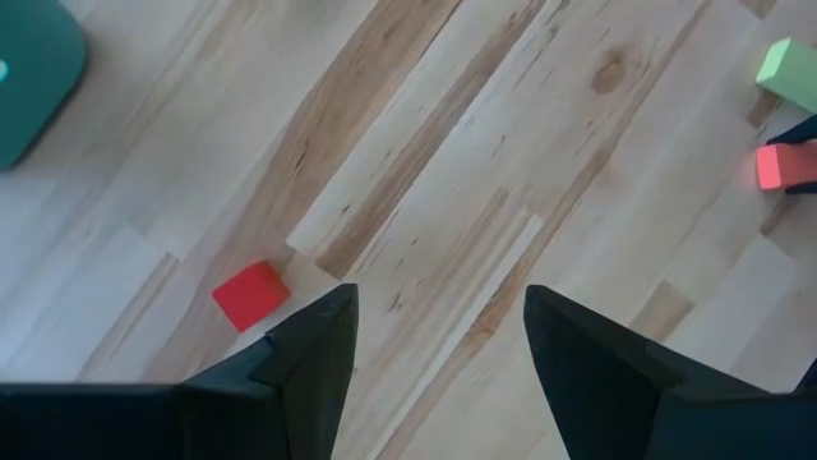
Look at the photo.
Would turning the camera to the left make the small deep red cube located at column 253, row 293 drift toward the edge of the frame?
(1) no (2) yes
(1) no
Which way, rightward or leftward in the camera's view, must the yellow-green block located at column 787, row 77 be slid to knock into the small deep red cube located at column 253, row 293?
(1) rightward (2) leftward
(2) leftward
